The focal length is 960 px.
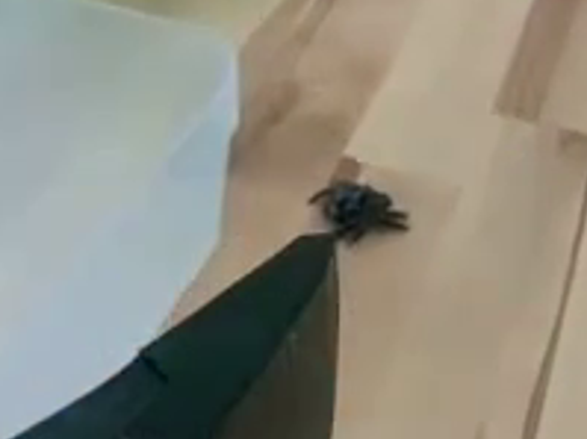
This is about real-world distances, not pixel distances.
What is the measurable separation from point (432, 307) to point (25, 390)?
0.382 ft

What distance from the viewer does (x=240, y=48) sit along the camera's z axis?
381 millimetres

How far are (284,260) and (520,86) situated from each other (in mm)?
283

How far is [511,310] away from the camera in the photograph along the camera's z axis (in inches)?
11.37

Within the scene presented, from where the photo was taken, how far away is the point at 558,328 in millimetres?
284

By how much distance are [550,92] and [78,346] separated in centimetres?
19.5

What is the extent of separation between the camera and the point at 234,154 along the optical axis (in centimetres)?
33.9

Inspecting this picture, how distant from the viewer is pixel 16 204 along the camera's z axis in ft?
1.059

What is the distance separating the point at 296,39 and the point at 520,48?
0.092 m

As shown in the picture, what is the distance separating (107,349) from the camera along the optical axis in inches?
11.03

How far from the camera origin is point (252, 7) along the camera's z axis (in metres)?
0.401

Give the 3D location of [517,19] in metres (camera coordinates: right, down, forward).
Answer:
(0.096, -0.085, 0.393)

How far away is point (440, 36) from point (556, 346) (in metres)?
0.155

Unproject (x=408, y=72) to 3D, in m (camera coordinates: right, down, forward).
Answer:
(0.046, -0.058, 0.369)

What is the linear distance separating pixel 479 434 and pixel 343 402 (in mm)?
38

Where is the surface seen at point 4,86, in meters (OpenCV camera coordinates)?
(-0.098, -0.047, 0.341)

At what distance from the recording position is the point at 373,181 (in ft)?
1.077

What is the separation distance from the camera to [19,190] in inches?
12.93
